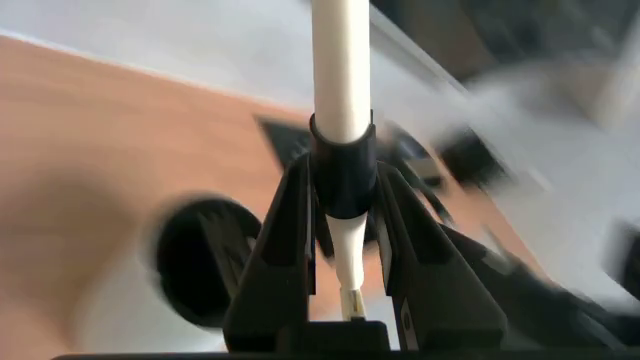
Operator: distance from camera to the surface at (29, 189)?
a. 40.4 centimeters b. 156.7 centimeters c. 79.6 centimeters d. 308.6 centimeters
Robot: a
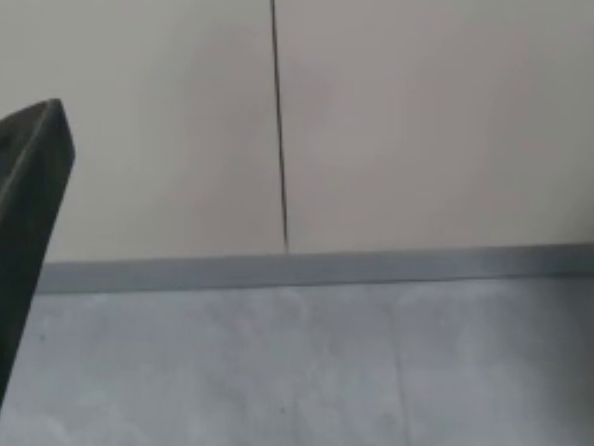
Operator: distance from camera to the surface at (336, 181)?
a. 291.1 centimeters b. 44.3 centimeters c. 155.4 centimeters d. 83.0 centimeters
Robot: d
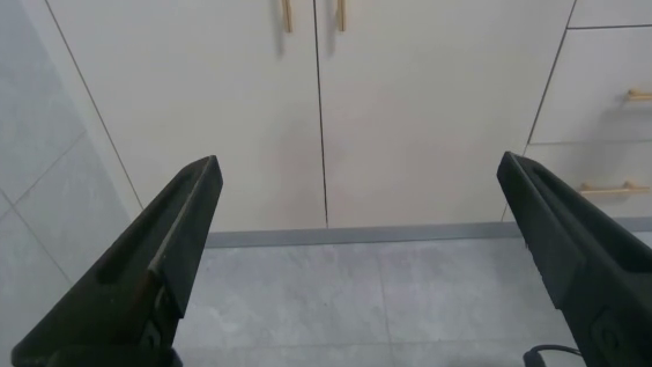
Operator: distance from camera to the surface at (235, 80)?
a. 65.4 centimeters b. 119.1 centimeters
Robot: a
